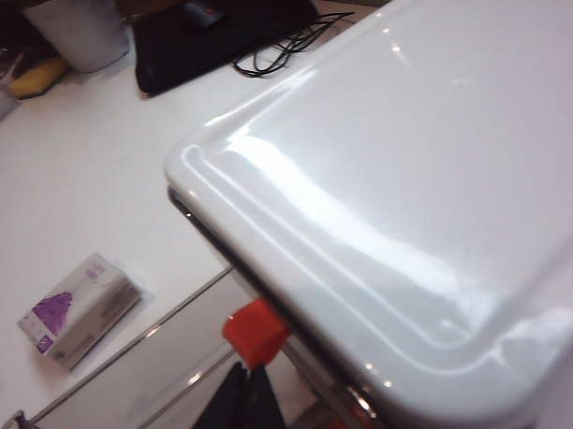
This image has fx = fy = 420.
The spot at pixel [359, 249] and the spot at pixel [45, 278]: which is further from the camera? The spot at pixel [45, 278]
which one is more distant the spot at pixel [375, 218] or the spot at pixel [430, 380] The spot at pixel [375, 218]
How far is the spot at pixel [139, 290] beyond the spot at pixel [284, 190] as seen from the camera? 9.1in
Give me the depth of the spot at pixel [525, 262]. 3.3in
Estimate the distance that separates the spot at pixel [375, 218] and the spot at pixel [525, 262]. 1.3in
